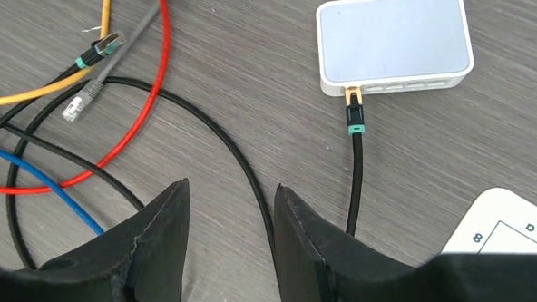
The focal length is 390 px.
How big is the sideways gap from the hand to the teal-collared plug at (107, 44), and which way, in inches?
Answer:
left: 4.0 in
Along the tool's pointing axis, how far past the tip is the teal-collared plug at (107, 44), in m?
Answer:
0.186 m
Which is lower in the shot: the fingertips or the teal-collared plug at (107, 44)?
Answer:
the fingertips
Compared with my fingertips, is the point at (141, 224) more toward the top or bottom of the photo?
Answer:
bottom
